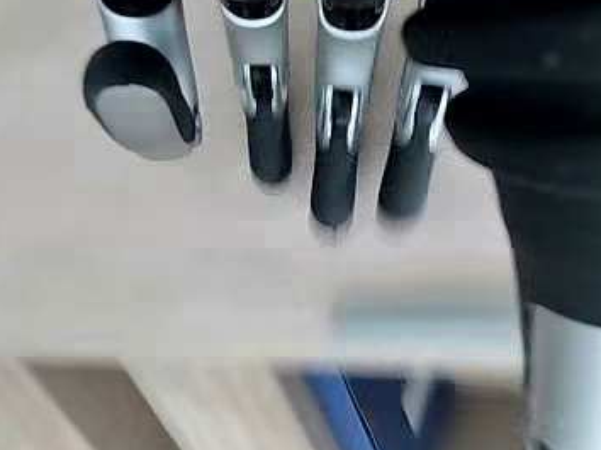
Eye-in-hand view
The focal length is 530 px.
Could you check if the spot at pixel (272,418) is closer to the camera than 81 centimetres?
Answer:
Yes
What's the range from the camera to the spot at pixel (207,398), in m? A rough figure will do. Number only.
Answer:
0.34
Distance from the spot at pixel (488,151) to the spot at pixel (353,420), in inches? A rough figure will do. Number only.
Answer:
16
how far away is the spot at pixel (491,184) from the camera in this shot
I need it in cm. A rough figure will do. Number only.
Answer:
14
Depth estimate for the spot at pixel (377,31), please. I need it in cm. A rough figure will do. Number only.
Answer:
12
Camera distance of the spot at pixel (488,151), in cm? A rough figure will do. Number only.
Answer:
6
